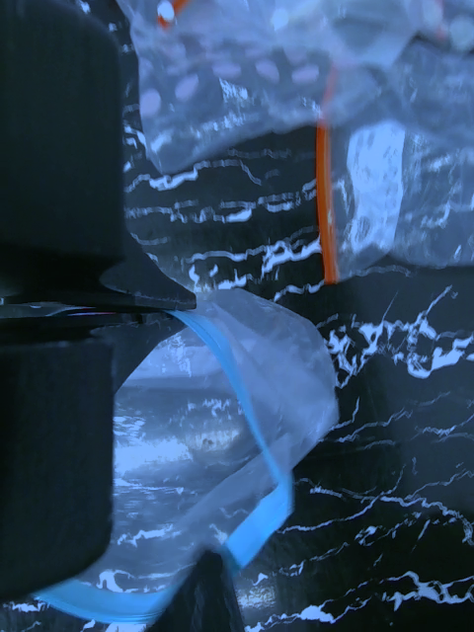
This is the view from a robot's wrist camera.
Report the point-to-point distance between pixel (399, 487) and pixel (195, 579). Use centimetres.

25.2 centimetres.

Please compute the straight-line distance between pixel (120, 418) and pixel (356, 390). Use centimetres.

22.2 centimetres.

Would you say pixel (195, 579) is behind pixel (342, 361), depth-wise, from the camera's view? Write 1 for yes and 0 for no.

0

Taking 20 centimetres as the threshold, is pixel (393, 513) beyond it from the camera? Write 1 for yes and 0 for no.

1

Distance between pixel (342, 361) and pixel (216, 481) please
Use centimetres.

16.0 centimetres.

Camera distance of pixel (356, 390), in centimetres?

35.4 centimetres.

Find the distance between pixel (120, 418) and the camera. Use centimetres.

36.2 centimetres.

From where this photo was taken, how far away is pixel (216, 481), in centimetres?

35.2 centimetres.

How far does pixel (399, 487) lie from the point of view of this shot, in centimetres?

33.6 centimetres.

